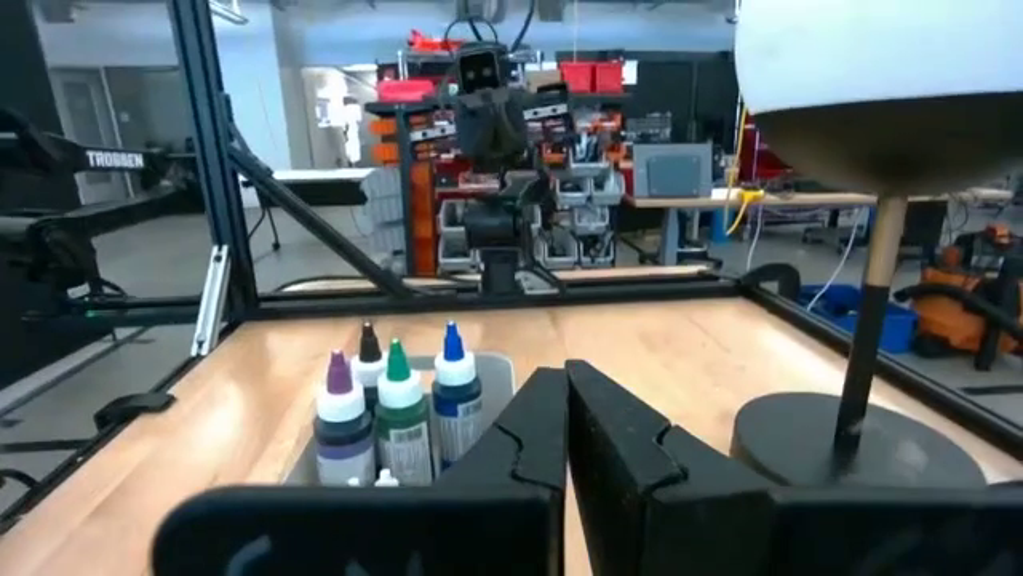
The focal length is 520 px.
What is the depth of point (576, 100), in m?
2.18
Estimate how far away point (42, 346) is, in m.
2.37
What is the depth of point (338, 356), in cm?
30.6
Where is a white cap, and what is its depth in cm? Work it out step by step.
Position in the image: (456, 370)
Edges: (435, 368), (475, 368)
Span in the image = 475 - 435 = 40 px
Real span ≈ 2.7 cm
Depth = focal length × real span / span in the image = 520 × 2.7 / 40 = 35.1 cm
